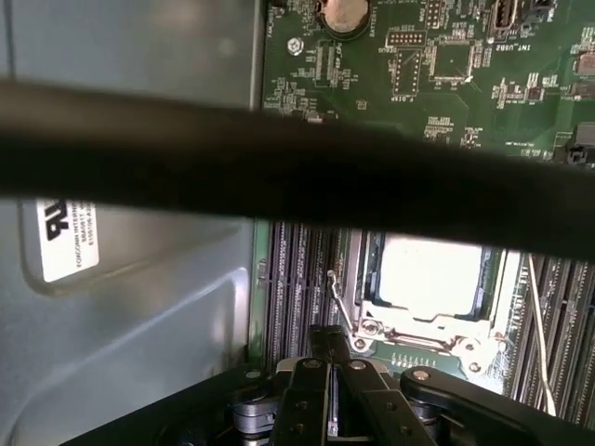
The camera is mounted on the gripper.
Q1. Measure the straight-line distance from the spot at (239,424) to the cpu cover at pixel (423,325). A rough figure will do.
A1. approx. 4 inches

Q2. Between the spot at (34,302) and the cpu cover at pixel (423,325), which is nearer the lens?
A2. the spot at (34,302)

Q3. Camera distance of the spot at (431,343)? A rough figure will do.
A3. approx. 7 inches

